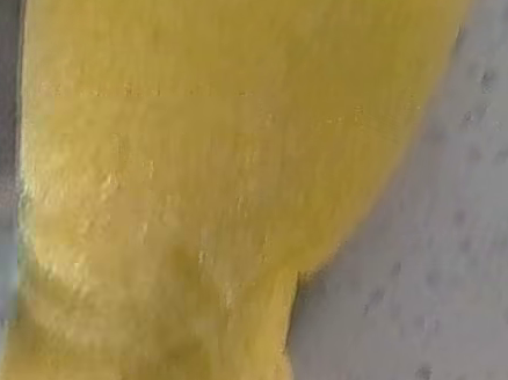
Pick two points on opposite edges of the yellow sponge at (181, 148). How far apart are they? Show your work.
Physical size: about 5.7 cm
Edges: (20, 135), (396, 166)
Size in pixels = sqrt((396 - 20)^2 + (166 - 135)^2) = 377 px
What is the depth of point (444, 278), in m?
0.148
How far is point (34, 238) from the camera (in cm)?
11.1
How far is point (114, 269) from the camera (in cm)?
10.9
